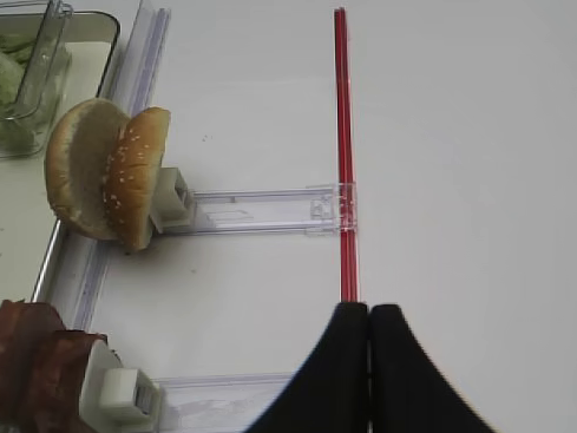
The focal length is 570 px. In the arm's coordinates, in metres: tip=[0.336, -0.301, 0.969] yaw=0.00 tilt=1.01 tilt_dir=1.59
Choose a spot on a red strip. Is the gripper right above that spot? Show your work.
Red strip: at (345, 138)
Spot straight below the gripper: below the image
Error right in the image: about -0.025 m
Error up in the image: about 0.255 m
Image right, in the arm's axes = (cos(yaw), sin(yaw)) = (cos(0.00), sin(0.00)) = (1.000, 0.000)
Image up, in the arm's axes = (-sin(yaw), cos(yaw)) = (0.000, 1.000)
Move = error right * image right + error up * image up = -0.025 * (1.000, 0.000) + 0.255 * (0.000, 1.000) = (-0.025, 0.255) m
New position = tip + move = (0.336, -0.301) + (-0.025, 0.255) = (0.311, -0.046) m
Length of the move = sqrt((-0.025)^2 + 0.255^2) = 0.256 m
Lined up (within 0.02 m)? 0.256 >= 0.02, so no
